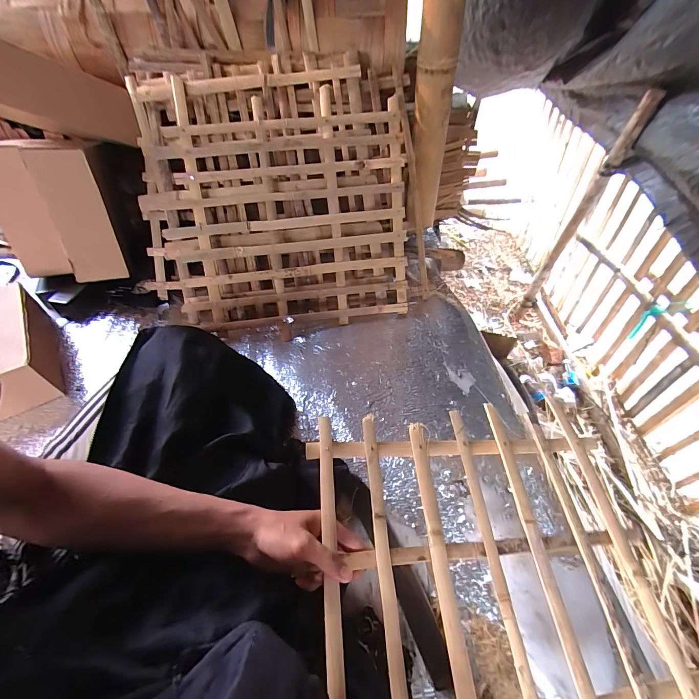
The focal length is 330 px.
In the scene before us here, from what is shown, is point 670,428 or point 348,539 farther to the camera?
point 670,428

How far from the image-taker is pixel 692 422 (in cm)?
116.5

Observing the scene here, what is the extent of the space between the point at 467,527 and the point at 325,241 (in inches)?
22.95

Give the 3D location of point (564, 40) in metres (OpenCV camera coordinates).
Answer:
(0.793, -1.140, 1.230)

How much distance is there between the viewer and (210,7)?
2.122 ft

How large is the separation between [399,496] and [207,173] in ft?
2.344

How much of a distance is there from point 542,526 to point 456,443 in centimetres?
17.9

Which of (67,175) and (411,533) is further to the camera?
(67,175)

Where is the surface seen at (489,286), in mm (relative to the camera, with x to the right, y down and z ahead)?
(770, -347, 1831)

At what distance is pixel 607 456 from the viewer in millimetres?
1128

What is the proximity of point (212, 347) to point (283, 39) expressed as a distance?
69.7 centimetres

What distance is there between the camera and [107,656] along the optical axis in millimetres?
277

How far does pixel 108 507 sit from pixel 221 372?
23.2 centimetres

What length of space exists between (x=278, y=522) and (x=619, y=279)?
149.0cm

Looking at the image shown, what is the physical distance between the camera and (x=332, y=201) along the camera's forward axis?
0.729 meters

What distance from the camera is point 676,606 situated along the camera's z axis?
2.721 feet

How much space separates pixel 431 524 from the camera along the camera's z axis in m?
0.419

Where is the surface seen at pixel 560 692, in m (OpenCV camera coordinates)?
(0.241, 0.391, 0.381)

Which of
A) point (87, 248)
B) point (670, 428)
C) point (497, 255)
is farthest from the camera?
point (497, 255)

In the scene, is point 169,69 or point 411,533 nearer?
point 411,533

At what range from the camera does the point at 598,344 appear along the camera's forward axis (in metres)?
1.390

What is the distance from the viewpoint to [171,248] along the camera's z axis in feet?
2.433

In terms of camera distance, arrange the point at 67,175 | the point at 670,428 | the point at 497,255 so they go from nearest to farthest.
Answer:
1. the point at 67,175
2. the point at 670,428
3. the point at 497,255
